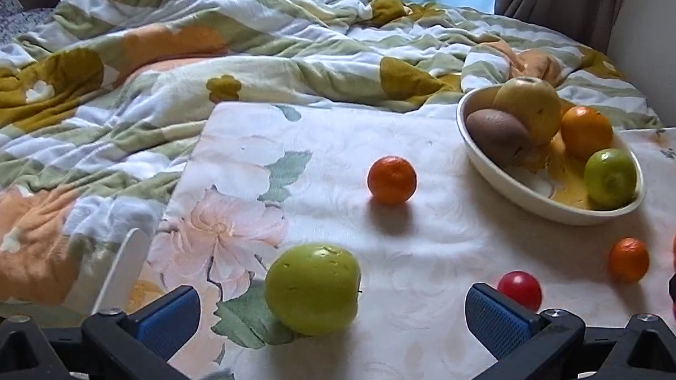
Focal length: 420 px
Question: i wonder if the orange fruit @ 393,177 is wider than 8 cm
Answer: No.

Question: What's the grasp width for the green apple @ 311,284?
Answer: 5.0 cm.

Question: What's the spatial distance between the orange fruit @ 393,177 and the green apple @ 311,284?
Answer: 12.2 cm.

